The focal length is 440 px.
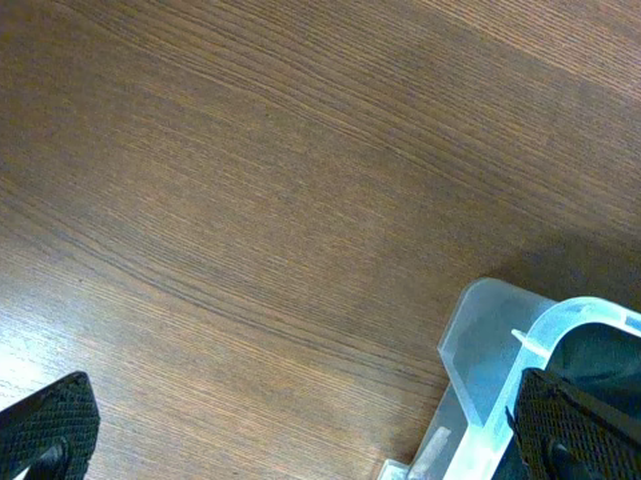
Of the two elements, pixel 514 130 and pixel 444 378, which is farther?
pixel 444 378

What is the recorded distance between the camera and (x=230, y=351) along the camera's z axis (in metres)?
0.343

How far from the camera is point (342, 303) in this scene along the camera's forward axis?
33.9cm

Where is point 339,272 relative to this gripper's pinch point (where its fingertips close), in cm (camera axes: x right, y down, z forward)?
(1.8, -0.9, 24.0)

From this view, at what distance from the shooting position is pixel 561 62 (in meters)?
0.315

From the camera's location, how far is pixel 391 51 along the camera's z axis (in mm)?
312

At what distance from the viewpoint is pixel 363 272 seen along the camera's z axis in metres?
0.336

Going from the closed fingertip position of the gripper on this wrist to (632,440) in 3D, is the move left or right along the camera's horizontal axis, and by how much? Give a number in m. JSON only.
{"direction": "right", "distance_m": 0.049}

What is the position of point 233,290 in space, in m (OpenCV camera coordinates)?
(-0.068, 0.039, 0.336)

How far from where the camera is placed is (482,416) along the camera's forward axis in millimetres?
215

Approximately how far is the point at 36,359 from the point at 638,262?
48.2 centimetres

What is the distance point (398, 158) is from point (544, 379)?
253 mm

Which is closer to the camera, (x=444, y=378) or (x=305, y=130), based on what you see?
(x=305, y=130)

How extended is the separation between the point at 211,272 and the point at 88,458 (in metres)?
0.244

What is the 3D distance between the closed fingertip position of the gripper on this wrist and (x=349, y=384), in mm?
268

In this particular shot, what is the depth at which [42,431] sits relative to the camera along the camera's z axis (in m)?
0.075

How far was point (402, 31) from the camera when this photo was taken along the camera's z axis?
311 mm

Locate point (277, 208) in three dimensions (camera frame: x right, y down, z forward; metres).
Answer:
(-0.033, -0.024, 0.327)

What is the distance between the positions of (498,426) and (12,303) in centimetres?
35.4

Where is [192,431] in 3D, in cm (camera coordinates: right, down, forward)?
(-10.5, 15.8, 35.3)

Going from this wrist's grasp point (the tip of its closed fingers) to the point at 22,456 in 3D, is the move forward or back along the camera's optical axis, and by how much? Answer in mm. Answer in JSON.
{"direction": "back", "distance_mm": 25}

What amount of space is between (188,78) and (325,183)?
12.5 cm

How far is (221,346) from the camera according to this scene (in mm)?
342

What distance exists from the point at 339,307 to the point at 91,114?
0.774 feet
